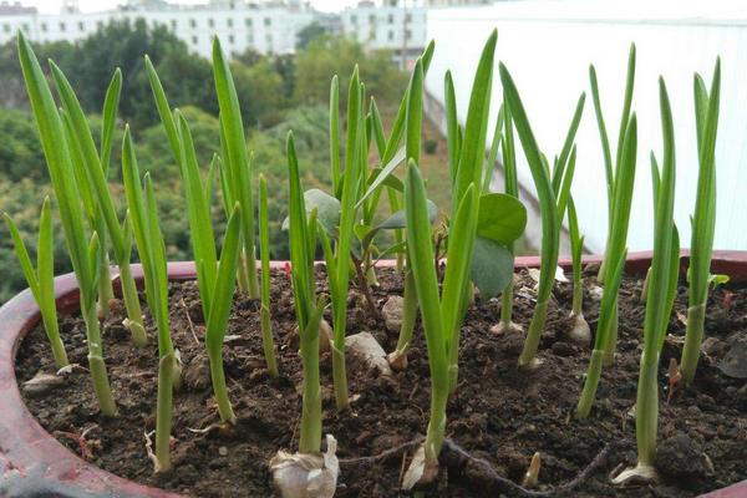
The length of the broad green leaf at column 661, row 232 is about 12.2 centimeters.
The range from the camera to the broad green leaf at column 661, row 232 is 47.7 centimeters.
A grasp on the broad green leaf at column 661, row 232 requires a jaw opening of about 0.9 centimeters.
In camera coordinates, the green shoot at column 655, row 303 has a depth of 49.7 centimeters.
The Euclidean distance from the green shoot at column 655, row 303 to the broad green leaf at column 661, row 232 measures 3.9 centimeters.
